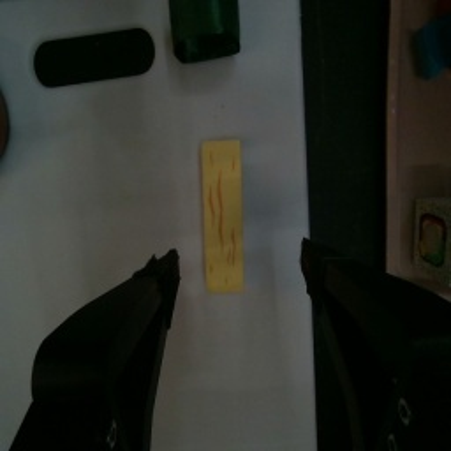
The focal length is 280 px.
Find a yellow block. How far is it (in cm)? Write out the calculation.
Pixel: (222, 219)
Edges: (203, 215), (242, 215)
Size in pixels = 242 - 203 = 39 px
Real size ≈ 2.8 cm
Distance = focal length · real size / size in pixels = 280 · 2.8 / 39 = 20.1 cm
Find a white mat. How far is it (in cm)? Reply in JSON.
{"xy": [106, 194], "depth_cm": 20.1}
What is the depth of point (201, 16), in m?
0.162
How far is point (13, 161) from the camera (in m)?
0.198
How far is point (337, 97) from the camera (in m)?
0.199
